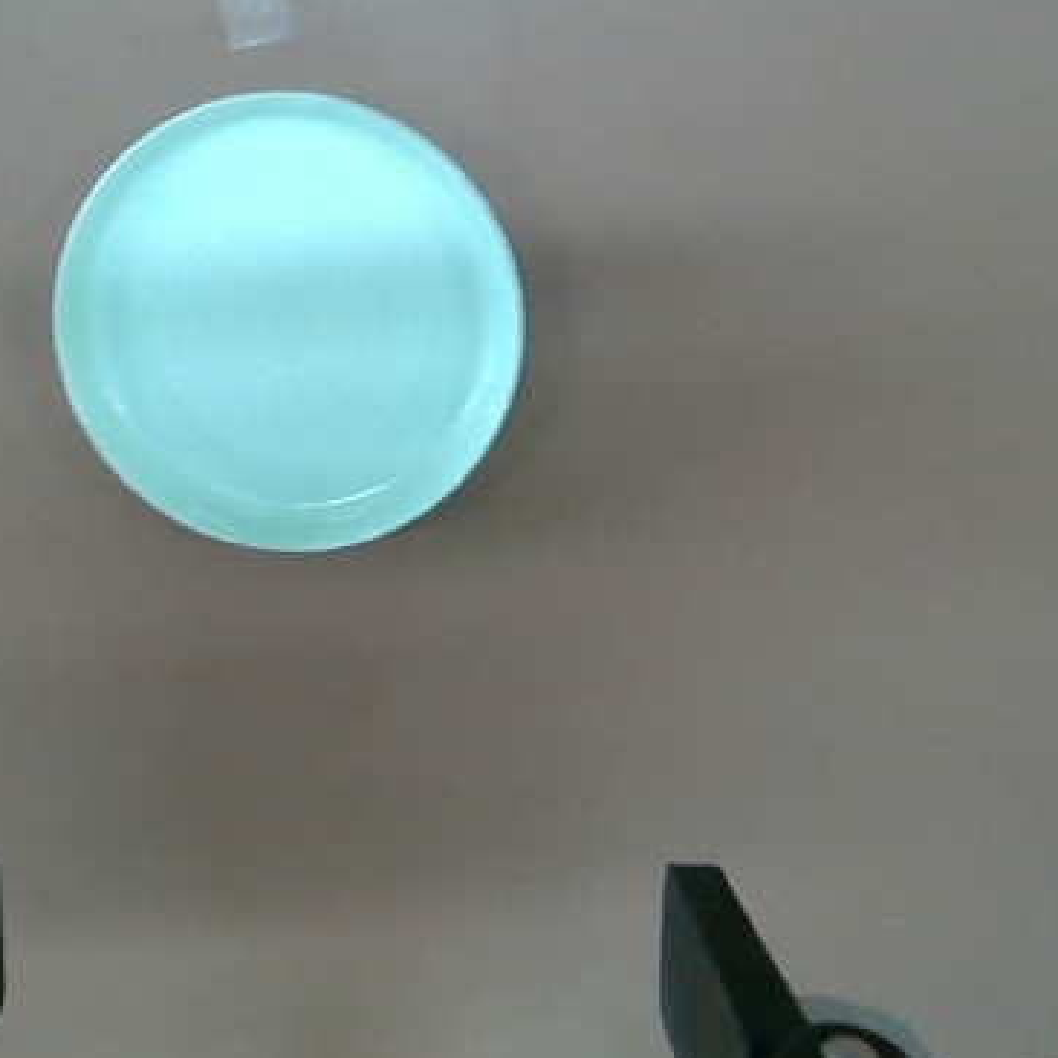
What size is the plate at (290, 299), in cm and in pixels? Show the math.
True span ≈ 18.7 cm
Opposite edges: (53, 322), (524, 322)
Span in pixels = 524 − 53 = 471 px
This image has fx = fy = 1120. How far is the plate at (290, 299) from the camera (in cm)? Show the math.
Depth = focal length × true span / span in pixels = 1120 × 18.7 / 471 = 44.5 cm
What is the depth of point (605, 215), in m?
0.45
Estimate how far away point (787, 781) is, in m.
0.54
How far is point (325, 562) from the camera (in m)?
0.50
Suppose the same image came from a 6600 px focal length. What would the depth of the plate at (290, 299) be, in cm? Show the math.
Depth = focal length × true span / span in pixels = 6600 × 18.7 / 471 = 262.0 cm
